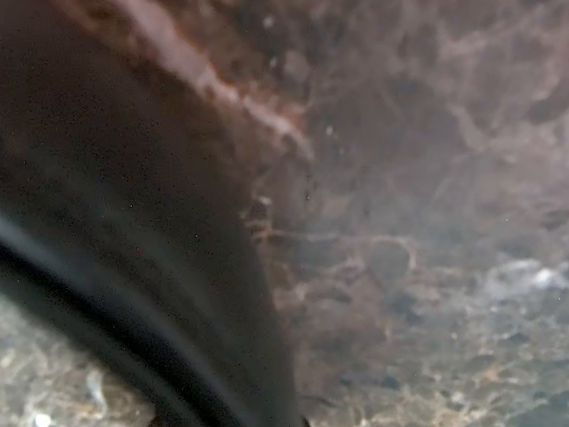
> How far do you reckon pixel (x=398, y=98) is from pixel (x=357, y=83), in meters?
0.007 m
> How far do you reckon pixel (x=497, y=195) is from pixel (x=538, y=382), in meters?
0.055 m
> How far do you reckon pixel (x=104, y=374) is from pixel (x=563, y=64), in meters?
0.087 m
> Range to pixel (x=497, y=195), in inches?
3.3 in
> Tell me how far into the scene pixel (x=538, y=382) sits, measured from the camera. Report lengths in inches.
4.6 in
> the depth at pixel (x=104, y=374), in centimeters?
8.4 cm
